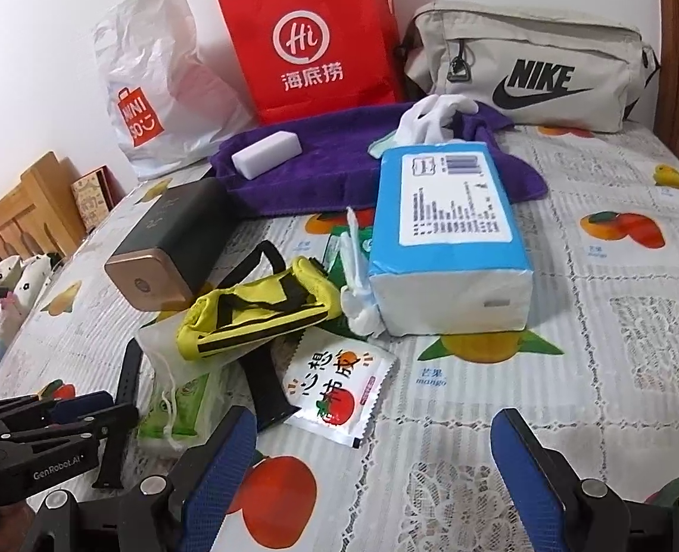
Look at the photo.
The camera depth at the spot at pixel (295, 142) is 46.1 centimeters.
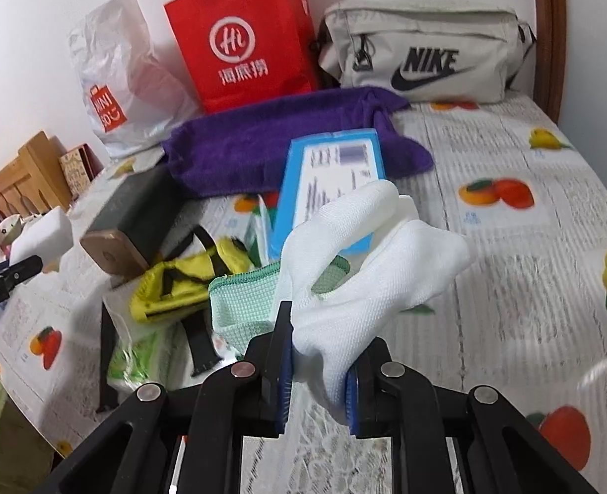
The camera depth at the spot at pixel (528, 232) is 22.4 centimeters.
